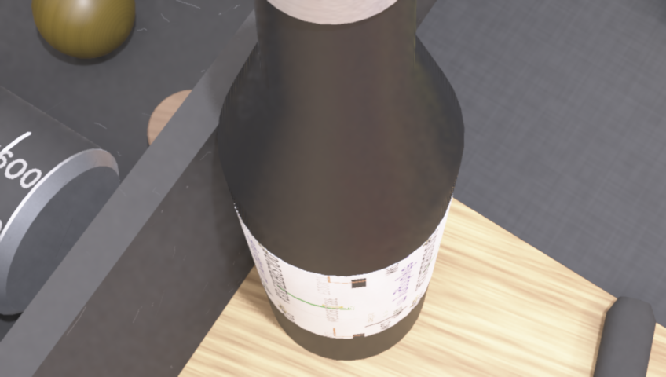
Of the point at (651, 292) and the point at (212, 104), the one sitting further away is the point at (651, 292).
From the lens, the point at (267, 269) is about 270 mm away.
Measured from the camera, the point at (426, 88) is 201 mm away.
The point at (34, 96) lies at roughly 388 mm from the camera.
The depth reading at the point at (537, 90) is 387 mm.
